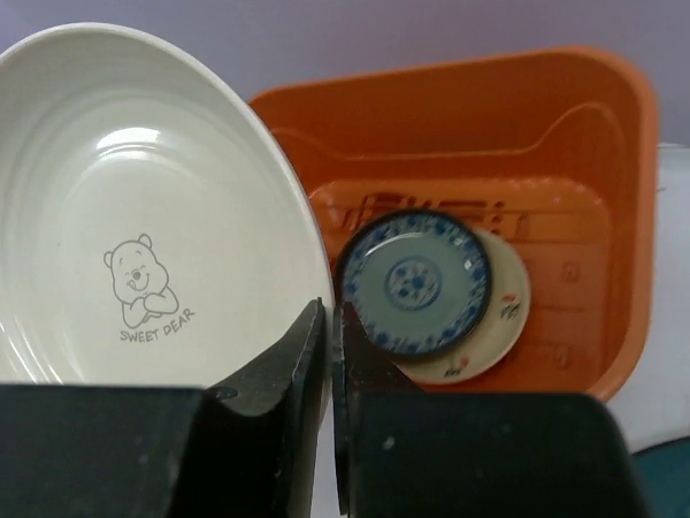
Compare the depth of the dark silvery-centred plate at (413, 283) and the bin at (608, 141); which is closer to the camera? the bin
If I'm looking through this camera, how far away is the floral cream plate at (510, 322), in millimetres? around 373 mm
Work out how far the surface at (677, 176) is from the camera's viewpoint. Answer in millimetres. around 411 mm
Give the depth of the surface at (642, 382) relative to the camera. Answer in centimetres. around 35.0 cm
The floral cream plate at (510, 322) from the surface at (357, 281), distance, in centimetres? around 14.8 cm
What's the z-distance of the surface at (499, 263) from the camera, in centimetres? around 39.8 cm
